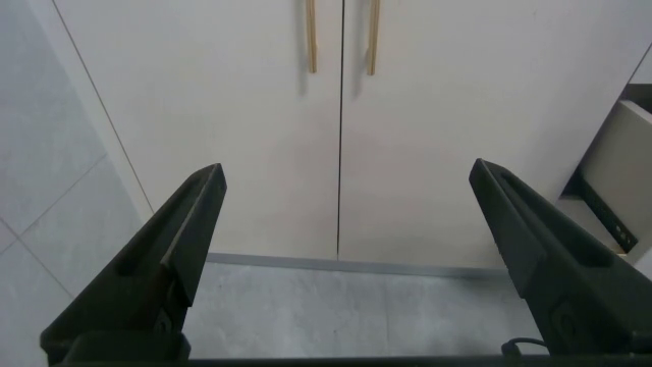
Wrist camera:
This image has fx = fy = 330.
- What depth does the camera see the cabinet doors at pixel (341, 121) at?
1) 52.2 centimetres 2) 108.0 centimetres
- 1) 52.2 centimetres
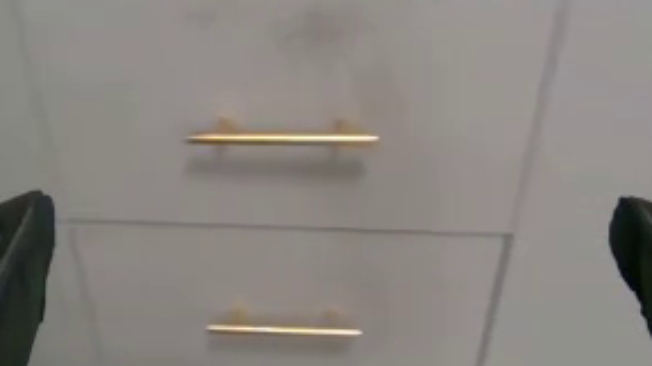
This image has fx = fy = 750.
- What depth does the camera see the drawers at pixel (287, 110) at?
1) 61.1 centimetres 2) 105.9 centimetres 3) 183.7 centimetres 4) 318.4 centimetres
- 1) 61.1 centimetres
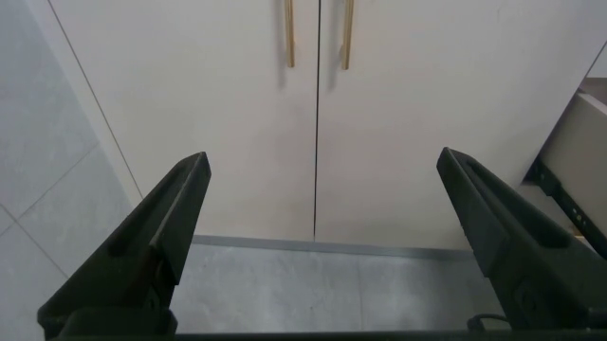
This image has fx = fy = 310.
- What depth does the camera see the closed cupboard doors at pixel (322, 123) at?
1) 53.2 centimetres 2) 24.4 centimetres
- 1) 53.2 centimetres
